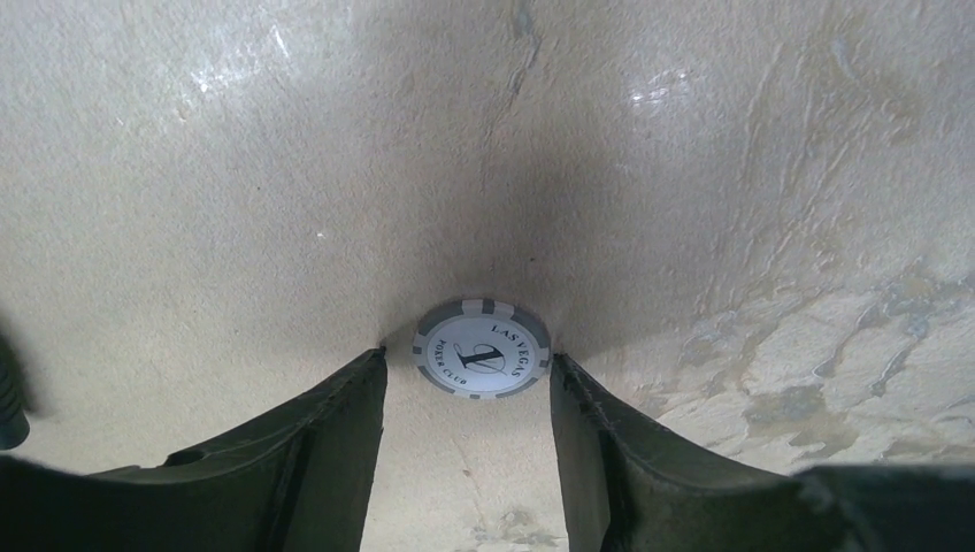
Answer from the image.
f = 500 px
For a two-finger grasp, how wide is the small round white disc?
Roughly 39 mm
Give the depth of the small round white disc relative to the camera.
Roughly 141 mm
